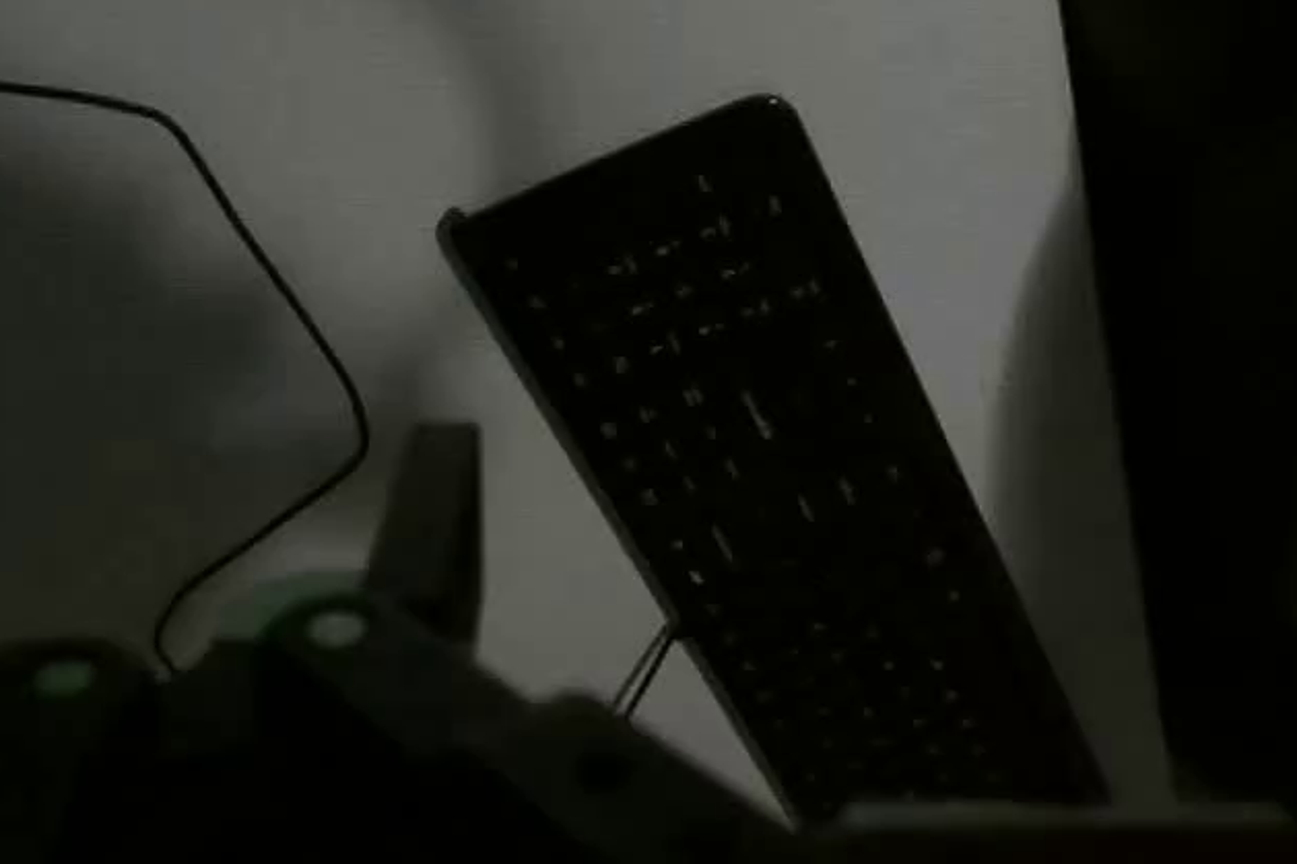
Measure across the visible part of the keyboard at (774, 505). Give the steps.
Physical span ~ 14.1 cm
Edges: (638, 568), (941, 429)
Span in the image = sqrt((941 - 638)**2 + (568 - 429)**2) = 333 px
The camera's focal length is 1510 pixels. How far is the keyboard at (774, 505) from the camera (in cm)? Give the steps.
Distance from the camera = focal length * physical span / span in the image = 1510 * 14.1 / 333 = 63.9 cm
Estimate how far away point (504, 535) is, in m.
0.670
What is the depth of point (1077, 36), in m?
0.531
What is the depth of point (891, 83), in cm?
53.6
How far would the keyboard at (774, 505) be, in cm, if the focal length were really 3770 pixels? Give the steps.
Distance from the camera = focal length * physical span / span in the image = 3770 * 14.1 / 333 = 159.6 cm
